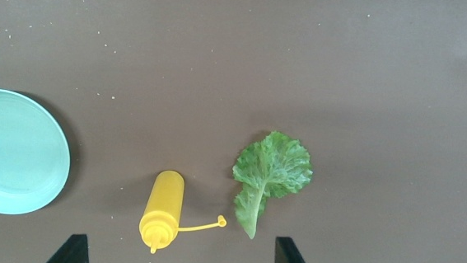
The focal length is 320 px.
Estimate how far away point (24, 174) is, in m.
0.507
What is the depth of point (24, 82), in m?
0.475
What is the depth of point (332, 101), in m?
0.492
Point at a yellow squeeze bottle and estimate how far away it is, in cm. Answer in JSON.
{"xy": [160, 228], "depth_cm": 37.2}
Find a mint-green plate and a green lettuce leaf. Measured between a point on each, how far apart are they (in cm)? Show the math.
Mint-green plate: at (4, 152), depth ~ 49.7 cm
Green lettuce leaf: at (272, 167), depth ~ 49.5 cm
Offset in the image plane ~ 42.0 cm
Depth offset = 49.7 - 49.5 = 0.2 cm
Straight-line distance = sqrt(offset in the image plane**2 + depth offset**2) = sqrt(42.0**2 + 0.2**2) = 42.0 cm
